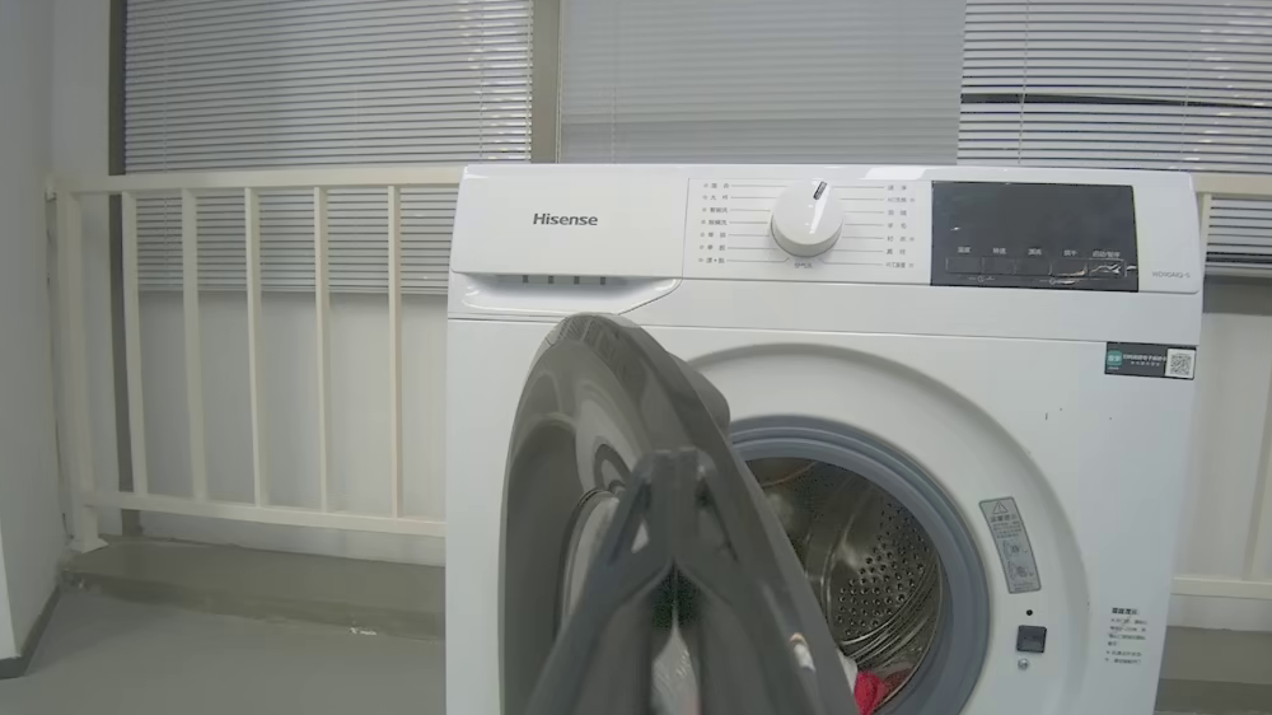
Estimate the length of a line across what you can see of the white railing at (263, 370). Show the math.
Physical size ≈ 81.3 cm
Edges: (256, 171), (269, 522)
Apparent size = √((269 − 256)² + (522 − 171)²) = 351 px
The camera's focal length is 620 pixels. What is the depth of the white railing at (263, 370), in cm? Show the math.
Depth = focal length × physical size / apparent size = 620 × 81.3 / 351 = 143.6 cm
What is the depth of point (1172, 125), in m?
1.163
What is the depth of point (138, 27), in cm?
139.6
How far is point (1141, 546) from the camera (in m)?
0.467
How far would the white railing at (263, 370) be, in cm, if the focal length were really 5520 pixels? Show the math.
Depth = focal length × physical size / apparent size = 5520 × 81.3 / 351 = 1278.6 cm
